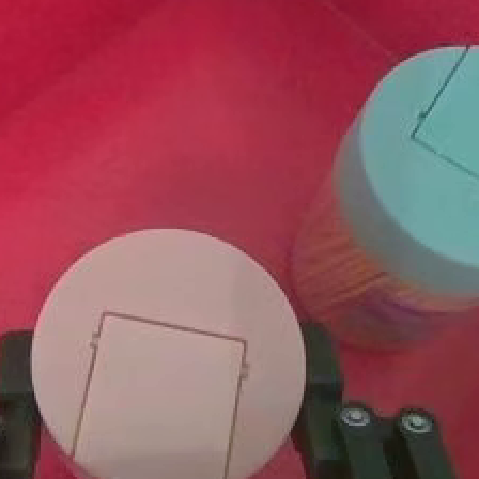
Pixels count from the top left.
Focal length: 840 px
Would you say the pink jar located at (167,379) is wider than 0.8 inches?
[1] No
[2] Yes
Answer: 2
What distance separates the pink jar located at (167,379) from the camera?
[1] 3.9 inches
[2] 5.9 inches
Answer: 2
